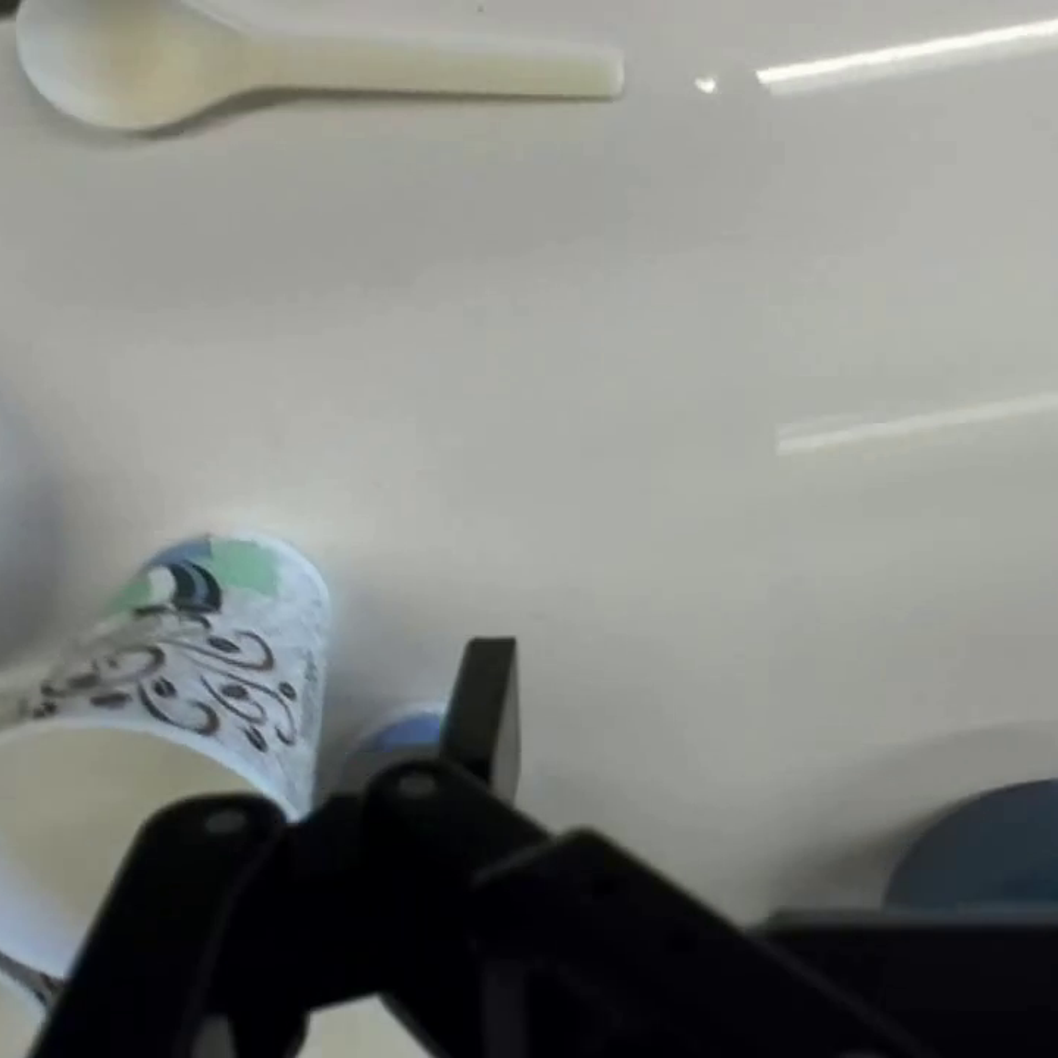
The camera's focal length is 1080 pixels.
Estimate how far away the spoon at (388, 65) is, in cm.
26.8
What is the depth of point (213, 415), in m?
0.32
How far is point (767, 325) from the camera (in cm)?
32.2
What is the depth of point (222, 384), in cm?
31.9
